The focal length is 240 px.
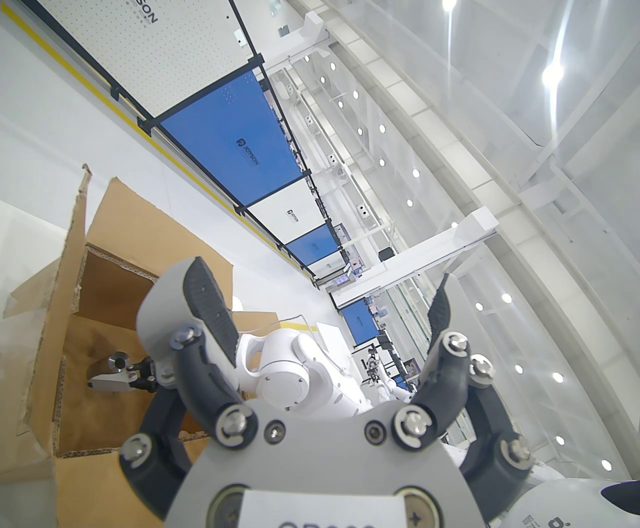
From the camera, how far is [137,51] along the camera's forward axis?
1544 mm

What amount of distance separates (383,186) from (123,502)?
8.589 metres

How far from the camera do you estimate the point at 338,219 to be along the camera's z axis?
7585 mm

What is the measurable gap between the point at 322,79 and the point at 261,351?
32.938ft

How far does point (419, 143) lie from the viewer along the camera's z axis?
6138 mm

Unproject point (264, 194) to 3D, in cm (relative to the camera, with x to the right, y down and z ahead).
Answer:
(-83.1, -96.9, 328.0)

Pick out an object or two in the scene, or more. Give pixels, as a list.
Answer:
- box (51,300)

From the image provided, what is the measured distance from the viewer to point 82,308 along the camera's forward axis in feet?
1.176

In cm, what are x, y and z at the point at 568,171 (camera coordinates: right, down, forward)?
(419.8, -160.8, 378.6)

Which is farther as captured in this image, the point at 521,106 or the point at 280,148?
the point at 521,106

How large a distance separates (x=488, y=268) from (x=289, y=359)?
7119mm

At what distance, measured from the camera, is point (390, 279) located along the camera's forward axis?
6.468 metres

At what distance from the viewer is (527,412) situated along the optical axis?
5.702m

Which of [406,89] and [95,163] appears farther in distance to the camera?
[406,89]

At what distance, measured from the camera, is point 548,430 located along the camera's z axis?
17.780 feet

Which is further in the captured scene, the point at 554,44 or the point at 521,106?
the point at 521,106

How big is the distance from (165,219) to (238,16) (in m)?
2.121

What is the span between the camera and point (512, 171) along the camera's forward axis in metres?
4.789
